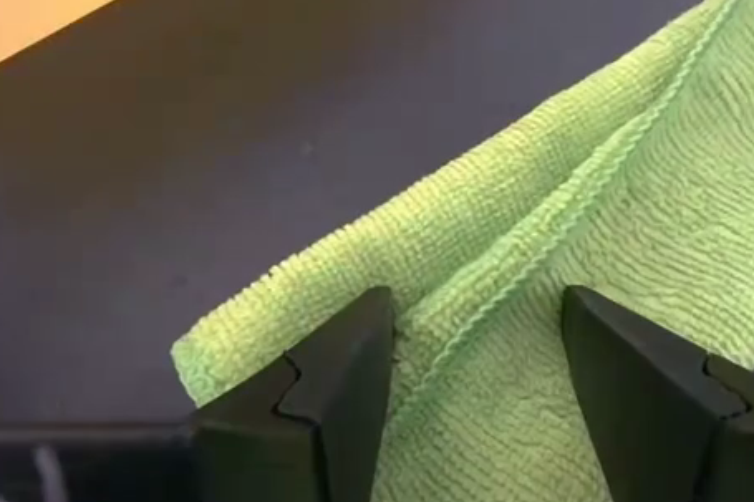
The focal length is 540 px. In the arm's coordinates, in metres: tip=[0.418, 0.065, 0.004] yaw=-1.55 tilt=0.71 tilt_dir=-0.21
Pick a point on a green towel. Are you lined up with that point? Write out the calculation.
Green towel: at (686, 184)
Where the gripper would land if it went straight down: (481, 313)
Offset right in the image ≈ 0.047 m
Offset up in the image ≈ 0.029 m
Image right, in the arm's axes = (cos(yaw), sin(yaw)) = (cos(-1.55), sin(-1.55)) = (0.021, -1.000)
Image up, in the arm's axes = (-sin(yaw), cos(yaw)) = (1.000, 0.021)
Move = offset right × image right + offset up × image up = 0.047 × (0.021, -1.000) + 0.029 × (1.000, 0.021) = (0.030, -0.046) m
New position = tip + move = (0.418, 0.065) + (0.030, -0.046) = (0.448, 0.019) m
Distance to move = √(0.030² + (-0.046)²) = 0.055 m
Lined up (within 0.02 m)? 0.055 ≥ 0.02, so no
